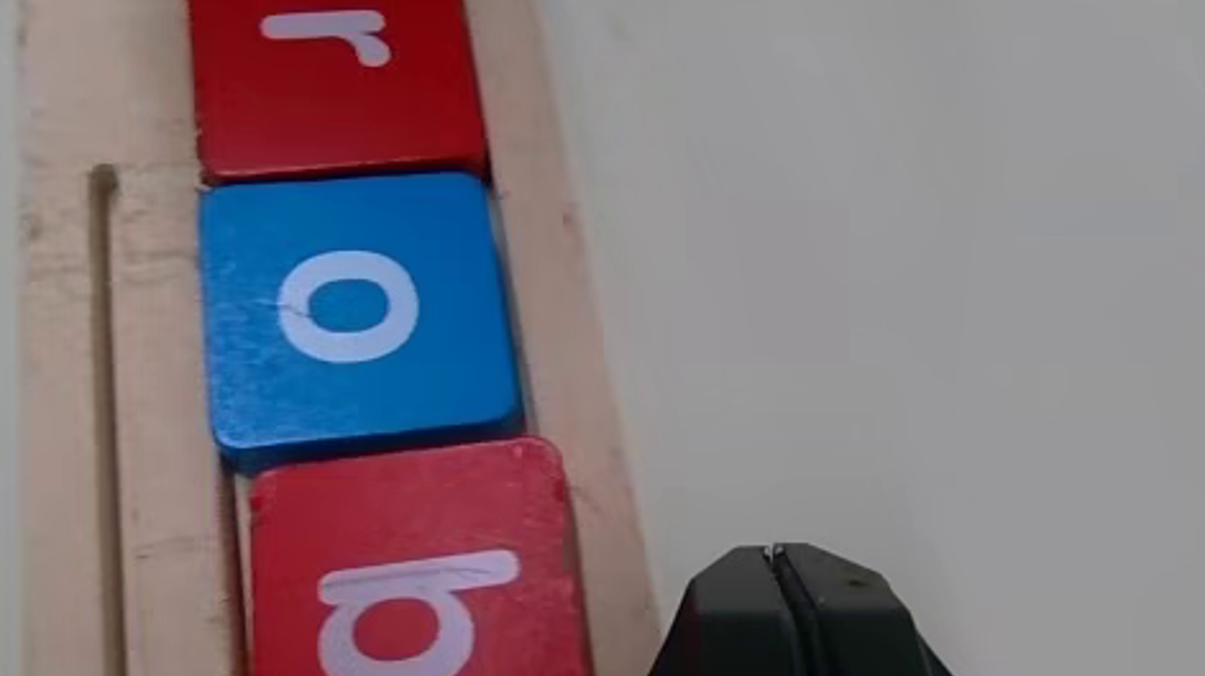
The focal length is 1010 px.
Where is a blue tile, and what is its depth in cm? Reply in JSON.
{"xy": [354, 293], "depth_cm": 10.6}
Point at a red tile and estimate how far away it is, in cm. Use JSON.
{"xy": [420, 646], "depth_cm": 9.6}
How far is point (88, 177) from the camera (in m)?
0.109
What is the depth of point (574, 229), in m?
0.119
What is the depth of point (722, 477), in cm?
11.8
